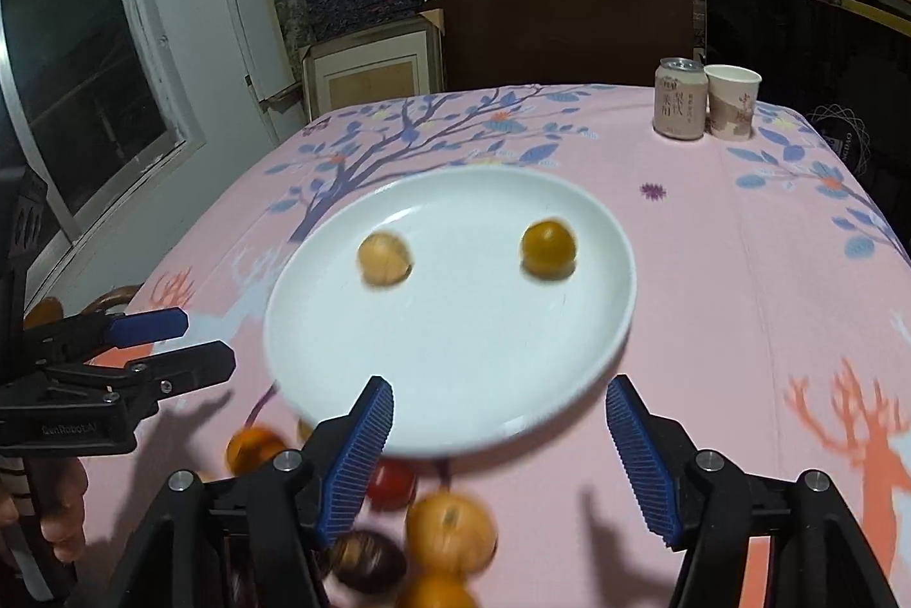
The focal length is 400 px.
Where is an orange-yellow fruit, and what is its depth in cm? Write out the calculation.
Pixel: (547, 247)
Edge pixels: (548, 219), (548, 279)
Apparent size = 279 − 219 = 60 px
True size ≈ 4.0 cm
Distance = focal length × true size ÷ apparent size = 400 × 4.0 ÷ 60 = 26.7 cm
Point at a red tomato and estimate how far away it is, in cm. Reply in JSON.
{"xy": [393, 483], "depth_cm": 17.2}
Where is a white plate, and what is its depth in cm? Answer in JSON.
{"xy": [482, 349], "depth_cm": 24.3}
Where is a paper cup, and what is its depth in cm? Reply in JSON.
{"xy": [732, 84], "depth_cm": 35.2}
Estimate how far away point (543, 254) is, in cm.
25.7
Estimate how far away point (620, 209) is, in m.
0.34
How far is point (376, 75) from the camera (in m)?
1.27
